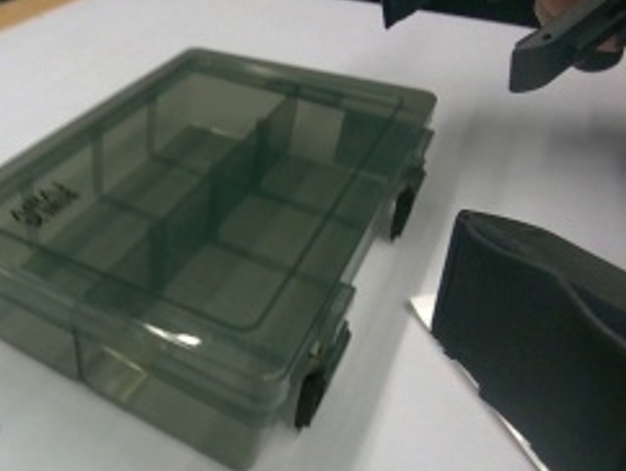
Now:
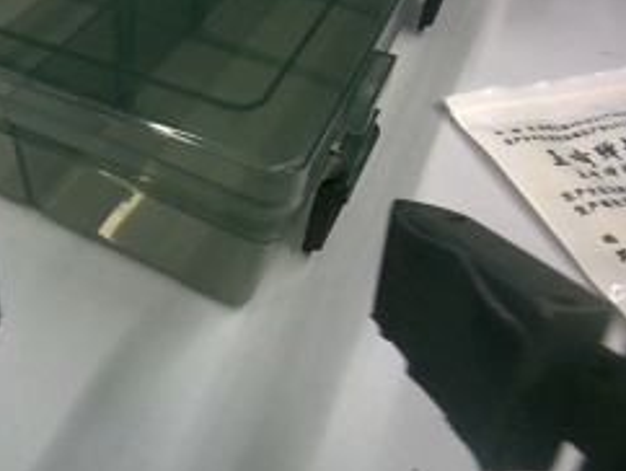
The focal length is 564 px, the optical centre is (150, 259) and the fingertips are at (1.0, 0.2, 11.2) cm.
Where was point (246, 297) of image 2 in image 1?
[248, 466]
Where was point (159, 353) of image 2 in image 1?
out of view
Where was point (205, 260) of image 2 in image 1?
[215, 435]
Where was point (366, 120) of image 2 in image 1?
[335, 332]
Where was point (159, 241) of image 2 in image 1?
[179, 418]
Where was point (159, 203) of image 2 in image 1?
[177, 390]
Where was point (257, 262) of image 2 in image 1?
[254, 442]
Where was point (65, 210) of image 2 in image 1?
[107, 388]
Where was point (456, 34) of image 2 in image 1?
[422, 242]
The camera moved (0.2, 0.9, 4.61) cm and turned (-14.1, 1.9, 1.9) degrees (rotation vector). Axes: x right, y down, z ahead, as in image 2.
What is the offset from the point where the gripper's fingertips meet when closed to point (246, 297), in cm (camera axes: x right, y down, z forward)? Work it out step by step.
Same point in image 1: (248, 466)
Lens distortion: small
With the camera's turn undone = (248, 466) rotated by (14.1, -1.9, -1.9) degrees = (228, 315)
Disparity in x = 228 - 246 = -18 px
Pixels from centre = 228 - 150 = 78 px
Depth = (focal length * move right - pixels from centre * move ahead) / disparity = (564 * 0.2 - 78 * 4.61) / (-18) = (112.8 - 359.58) / (-18) = -246.78 / (-18) = 13.7 cm
Right of the camera = (x - centre x) * depth / focal length = (246 - 150) * 13.7 / 564 = 2.3 cm
Down from the camera = (y - centre y) * depth / focal length = (297 - 259) * 13.7 / 564 = 0.9 cm
Offset = (right, down, depth) - fingertips = (2.3, 0.9, 13.7) - (1.0, 0.2, 11.2) = (1.3, 0.7, 2.5) cm
Is that point where the fingertips would close? no
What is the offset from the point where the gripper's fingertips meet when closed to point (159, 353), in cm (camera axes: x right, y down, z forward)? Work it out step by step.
Same point in image 1: out of view, so can't triangulate
Estimated depth ~ 13.2 cm
Right of the camera = (x - centre x) * depth / focal length = (159 - 150) * 13.2 / 564 = 0.2 cm
Down from the camera = (y - centre y) * depth / focal length = (353 - 259) * 13.2 / 564 = 2.2 cm
Offset = (right, down, depth) - fingertips = (0.2, 2.2, 13.2) - (1.0, 0.2, 11.2) = (-0.8, 2.0, 2.0) cm
Is that point where the fingertips would close? no
